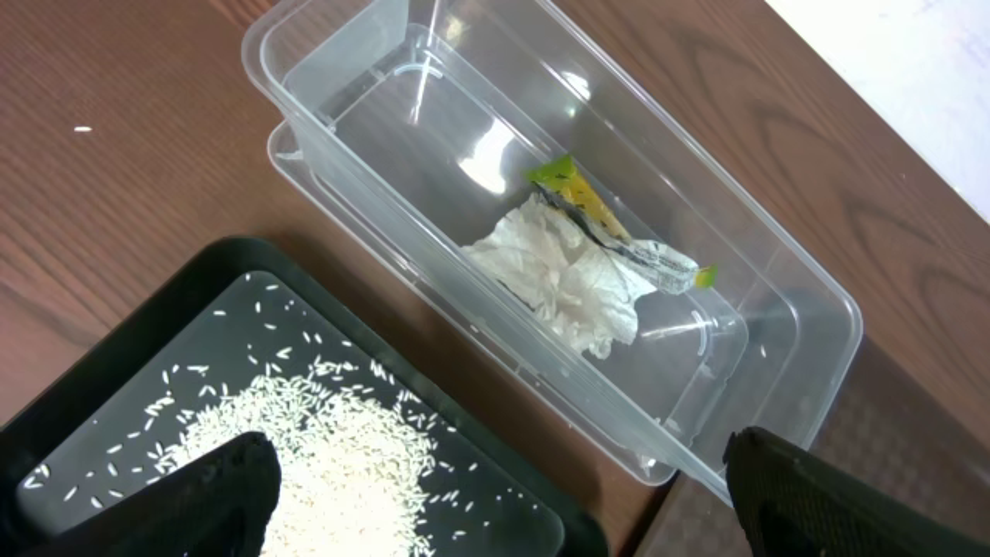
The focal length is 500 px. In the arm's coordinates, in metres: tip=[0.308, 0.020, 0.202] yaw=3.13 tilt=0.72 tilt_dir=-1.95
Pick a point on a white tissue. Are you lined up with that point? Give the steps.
White tissue: pixel (579, 285)
Going straight down, the gripper lands at: (388, 407)
Offset right in the image ≈ 0.103 m
Offset up in the image ≈ 0.071 m
Image right, in the arm's axes = (cos(yaw), sin(yaw)) = (cos(3.13), sin(3.13)) = (-1.000, 0.012)
Image up, in the arm's axes = (-sin(yaw), cos(yaw)) = (-0.012, -1.000)
Move = offset right × image right + offset up × image up = 0.103 × (-1.000, 0.012) + 0.071 × (-0.012, -1.000) = (-0.104, -0.070) m
Target = tip + move = (0.308, 0.020) + (-0.104, -0.070) = (0.204, -0.050) m
Length of the move = √((-0.104)² + (-0.070)²) = 0.125 m
Lined up (within 0.02 m)? 0.125 ≥ 0.02, so no
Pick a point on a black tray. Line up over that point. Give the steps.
Black tray: pixel (73, 423)
Going straight down, the gripper lands at: (388, 407)
Offset right in the image ≈ -0.155 m
Offset up in the image ≈ -0.007 m
Image right, in the arm's axes = (cos(yaw), sin(yaw)) = (cos(3.13), sin(3.13)) = (-1.000, 0.012)
Image up, in the arm's axes = (-sin(yaw), cos(yaw)) = (-0.012, -1.000)
Move = offset right × image right + offset up × image up = -0.155 × (-1.000, 0.012) + (-0.007) × (-0.012, -1.000) = (0.155, 0.005) m
Target = tip + move = (0.308, 0.020) + (0.155, 0.005) = (0.463, 0.025) m
Length of the move = √(0.155² + 0.005²) = 0.155 m
Lined up before moving (within 0.02 m)? 0.155 ≥ 0.02, so no
